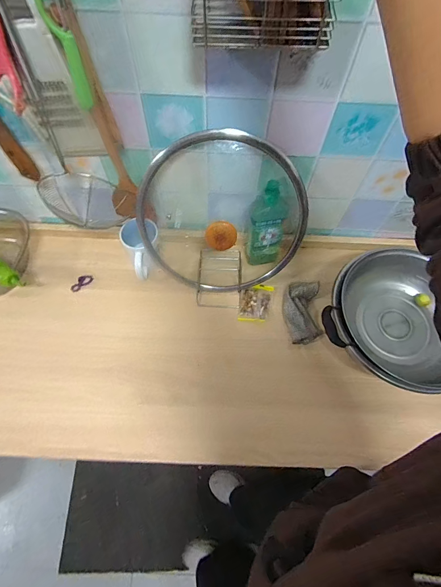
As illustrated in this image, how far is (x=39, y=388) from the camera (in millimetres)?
618

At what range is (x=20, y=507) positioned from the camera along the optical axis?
3.796ft

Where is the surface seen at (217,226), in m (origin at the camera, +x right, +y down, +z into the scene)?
(-0.005, -0.119, 0.561)

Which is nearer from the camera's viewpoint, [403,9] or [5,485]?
[403,9]

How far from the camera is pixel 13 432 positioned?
58.0 cm

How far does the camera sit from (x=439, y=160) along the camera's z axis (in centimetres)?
21.9

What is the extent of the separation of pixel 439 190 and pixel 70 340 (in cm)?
66.5

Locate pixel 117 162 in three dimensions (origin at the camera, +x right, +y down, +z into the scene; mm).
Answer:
(-183, -233, 563)

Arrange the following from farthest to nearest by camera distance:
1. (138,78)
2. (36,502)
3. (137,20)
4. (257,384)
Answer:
1. (36,502)
2. (257,384)
3. (138,78)
4. (137,20)

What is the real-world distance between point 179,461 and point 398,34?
62.7 cm

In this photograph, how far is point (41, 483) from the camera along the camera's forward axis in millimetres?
1189

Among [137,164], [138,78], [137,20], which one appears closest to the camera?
[137,20]

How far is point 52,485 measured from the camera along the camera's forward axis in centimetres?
118.7

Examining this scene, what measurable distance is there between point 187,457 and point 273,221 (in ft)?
1.560

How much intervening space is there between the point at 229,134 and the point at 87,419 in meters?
0.574

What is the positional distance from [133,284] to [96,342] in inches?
6.02

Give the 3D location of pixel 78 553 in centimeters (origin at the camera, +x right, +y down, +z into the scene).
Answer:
(-48.8, 89.4, 108.9)

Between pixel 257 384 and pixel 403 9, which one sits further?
pixel 257 384

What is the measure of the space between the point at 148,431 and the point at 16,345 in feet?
1.069

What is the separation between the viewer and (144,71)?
446mm

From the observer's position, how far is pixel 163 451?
22.97 inches

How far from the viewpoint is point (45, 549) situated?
43.19 inches

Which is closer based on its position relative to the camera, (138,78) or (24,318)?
(138,78)
